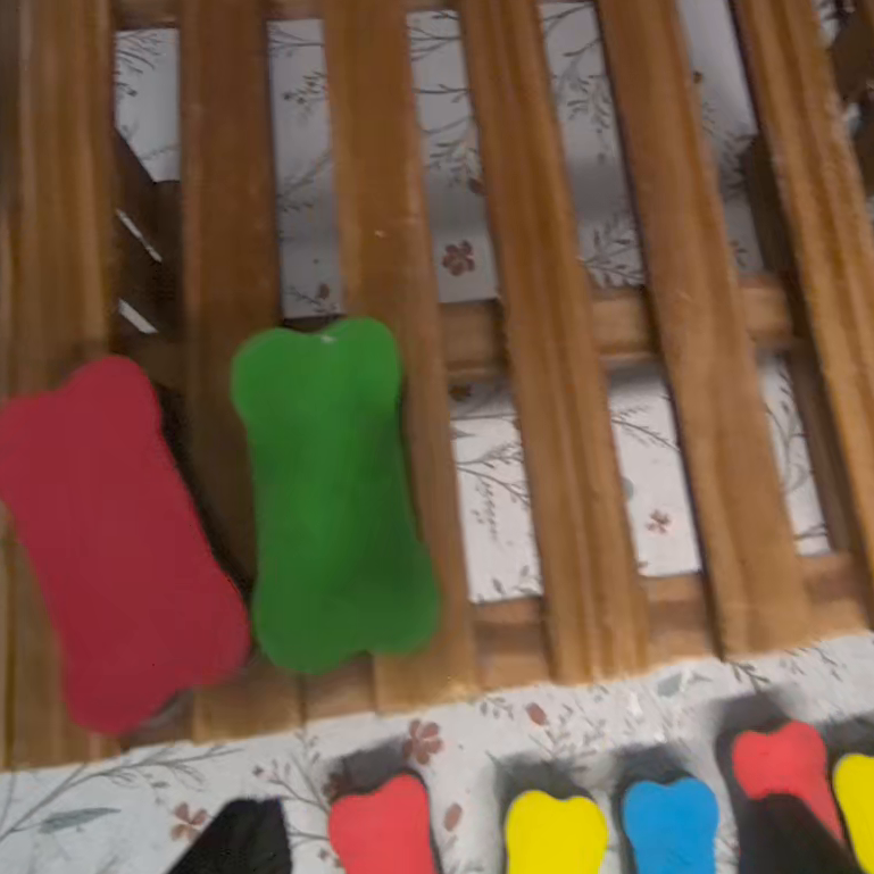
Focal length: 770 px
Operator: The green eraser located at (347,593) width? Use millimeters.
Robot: 32 millimetres
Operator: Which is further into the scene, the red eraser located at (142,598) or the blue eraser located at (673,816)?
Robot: the blue eraser
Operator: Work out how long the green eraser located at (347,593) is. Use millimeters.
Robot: 66 millimetres
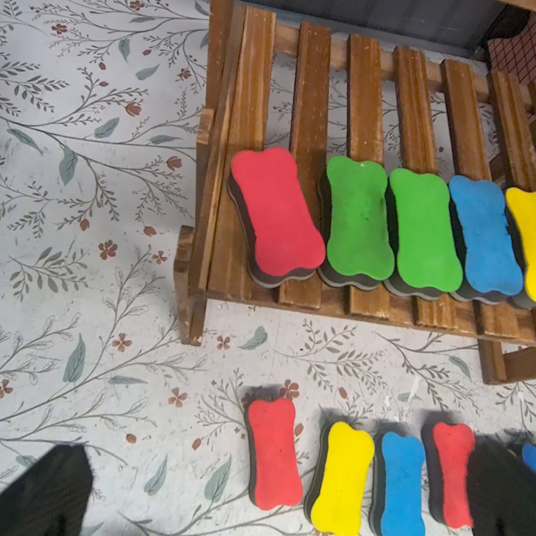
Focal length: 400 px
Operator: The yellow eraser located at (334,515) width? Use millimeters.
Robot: 34 millimetres
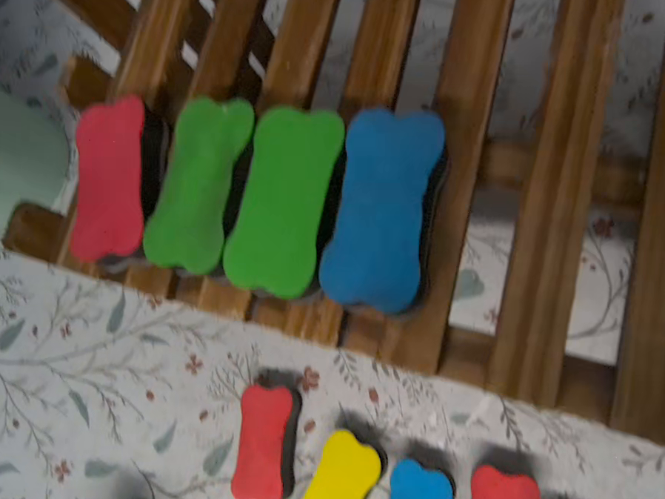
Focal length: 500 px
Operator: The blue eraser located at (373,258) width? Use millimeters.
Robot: 33 millimetres
